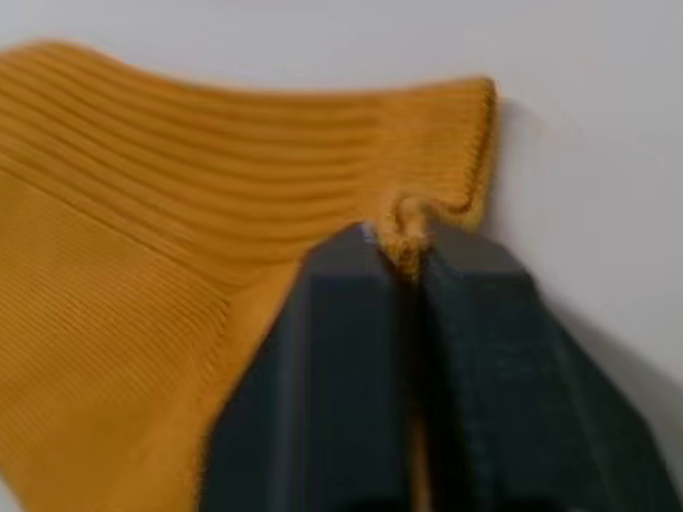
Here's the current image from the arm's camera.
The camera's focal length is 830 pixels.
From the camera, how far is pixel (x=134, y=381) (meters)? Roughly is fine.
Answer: 0.13
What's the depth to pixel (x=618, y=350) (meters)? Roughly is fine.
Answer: 0.11
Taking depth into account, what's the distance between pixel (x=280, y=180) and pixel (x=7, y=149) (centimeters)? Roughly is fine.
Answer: 7
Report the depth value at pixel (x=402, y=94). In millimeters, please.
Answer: 139
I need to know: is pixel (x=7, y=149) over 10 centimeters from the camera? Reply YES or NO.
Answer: YES
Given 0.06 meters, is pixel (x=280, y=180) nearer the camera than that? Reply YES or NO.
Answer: NO
